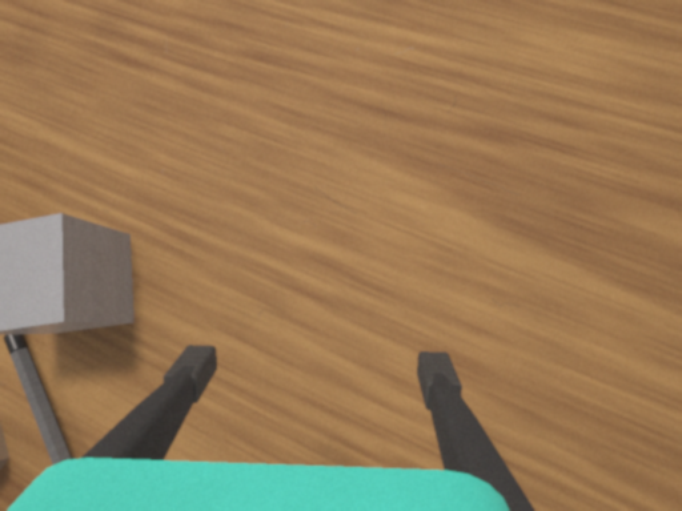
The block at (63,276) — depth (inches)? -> The depth is 8.2 in.
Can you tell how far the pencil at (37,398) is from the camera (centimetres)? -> 24.8 cm from the camera.
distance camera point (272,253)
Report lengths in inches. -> Close to 9.6 in.
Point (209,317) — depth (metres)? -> 0.246 m from the camera.
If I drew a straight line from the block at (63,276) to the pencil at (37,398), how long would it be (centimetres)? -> About 8.8 cm apart.
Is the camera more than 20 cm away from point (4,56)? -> Yep
